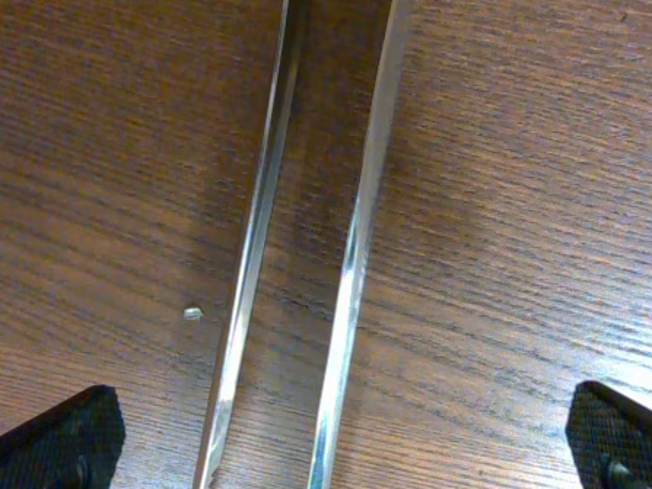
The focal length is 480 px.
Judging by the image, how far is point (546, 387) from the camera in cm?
12.6

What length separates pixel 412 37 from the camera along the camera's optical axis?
0.342 feet

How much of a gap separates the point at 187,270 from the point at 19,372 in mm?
69

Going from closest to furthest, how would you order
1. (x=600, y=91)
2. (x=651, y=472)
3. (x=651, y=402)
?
(x=651, y=472), (x=600, y=91), (x=651, y=402)

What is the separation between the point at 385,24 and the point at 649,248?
8.2cm

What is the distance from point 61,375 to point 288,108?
0.11 meters

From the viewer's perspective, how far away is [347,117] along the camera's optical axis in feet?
0.37

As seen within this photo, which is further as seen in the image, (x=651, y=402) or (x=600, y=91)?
(x=651, y=402)

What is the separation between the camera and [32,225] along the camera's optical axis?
0.440 ft

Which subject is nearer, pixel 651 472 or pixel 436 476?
pixel 651 472

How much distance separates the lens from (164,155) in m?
0.12

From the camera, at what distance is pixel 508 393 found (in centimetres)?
12.8

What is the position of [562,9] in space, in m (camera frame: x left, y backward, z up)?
(-0.050, -0.098, 0.050)

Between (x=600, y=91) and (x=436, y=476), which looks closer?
(x=600, y=91)

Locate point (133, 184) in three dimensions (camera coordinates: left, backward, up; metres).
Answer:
(0.050, -0.125, 0.016)

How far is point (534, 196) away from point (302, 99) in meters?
0.06

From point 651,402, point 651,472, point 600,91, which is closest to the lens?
point 651,472

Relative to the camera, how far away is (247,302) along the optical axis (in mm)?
131

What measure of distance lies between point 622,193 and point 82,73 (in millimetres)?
133

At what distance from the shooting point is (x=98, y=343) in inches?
5.64

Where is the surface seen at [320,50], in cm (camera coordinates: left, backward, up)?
(0.1, -10.8, 4.4)

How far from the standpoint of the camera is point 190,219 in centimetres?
12.6

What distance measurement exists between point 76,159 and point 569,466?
0.16 meters
